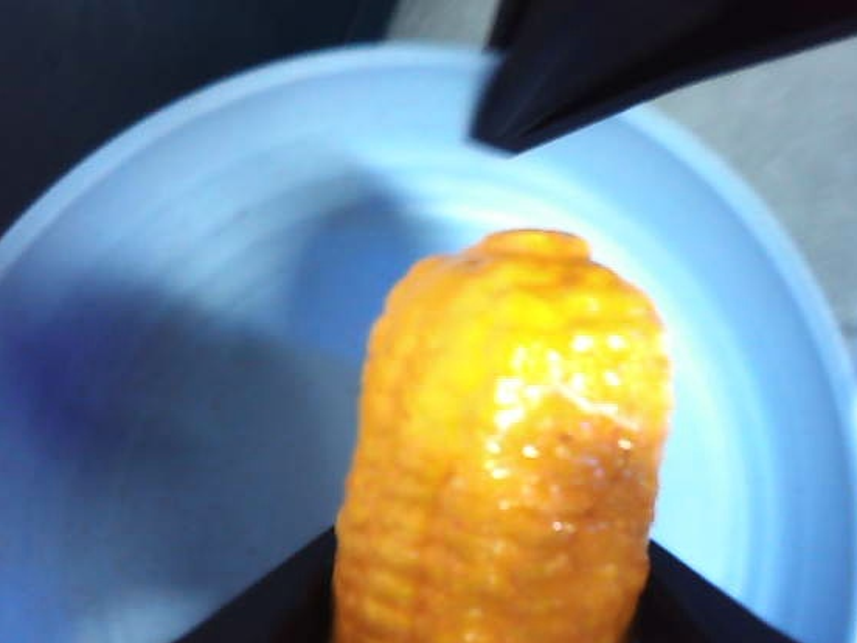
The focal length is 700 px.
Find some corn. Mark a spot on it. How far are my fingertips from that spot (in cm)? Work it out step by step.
Where the fingertips would meet: at (486, 543), depth ≈ 12.3 cm
Corn: at (499, 499), depth ≈ 8.0 cm
Ahead = object depth − fingertip depth = 8.0 − 12.3 = -4.3 cm
Right of the fingertips ≈ 0.1 cm
Down from the fingertips ≈ -1.5 cm
Straight-line distance = √(ahead² + right² + down²) = √((-4.3)² + 0.1² + (-1.5)²) = 4.6 cm
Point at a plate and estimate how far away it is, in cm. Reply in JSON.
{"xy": [157, 389], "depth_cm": 15.5}
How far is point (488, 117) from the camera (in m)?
0.127
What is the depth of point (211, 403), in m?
0.163
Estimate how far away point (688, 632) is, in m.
0.087
